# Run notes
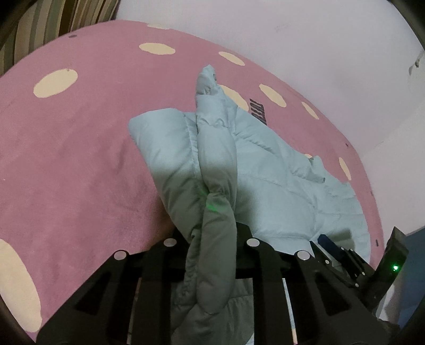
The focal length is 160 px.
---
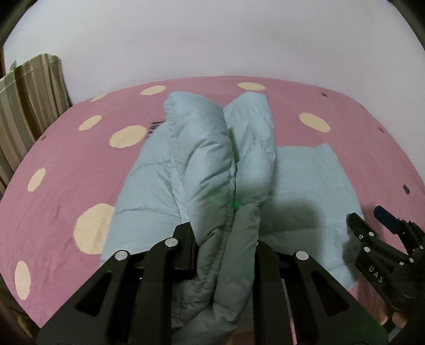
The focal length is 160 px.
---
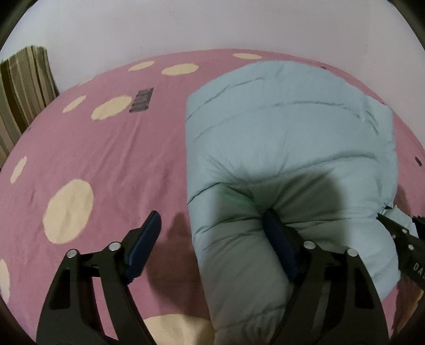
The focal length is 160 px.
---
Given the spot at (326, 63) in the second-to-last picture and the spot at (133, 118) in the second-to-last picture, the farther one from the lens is the spot at (326, 63) in the second-to-last picture.
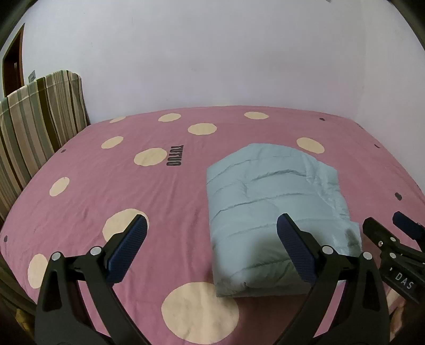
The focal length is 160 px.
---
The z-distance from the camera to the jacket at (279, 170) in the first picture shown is 21 centimetres.
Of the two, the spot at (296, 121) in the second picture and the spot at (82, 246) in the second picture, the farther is the spot at (296, 121) in the second picture.
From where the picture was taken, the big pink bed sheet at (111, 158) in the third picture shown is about 19 centimetres away.
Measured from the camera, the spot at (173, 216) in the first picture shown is 10 centimetres away.
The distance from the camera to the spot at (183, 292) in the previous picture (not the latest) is 10 centimetres.
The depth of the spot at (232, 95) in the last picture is 80 centimetres.
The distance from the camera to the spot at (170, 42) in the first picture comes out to 40 centimetres.
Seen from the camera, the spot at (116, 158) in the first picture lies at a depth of 16 centimetres.
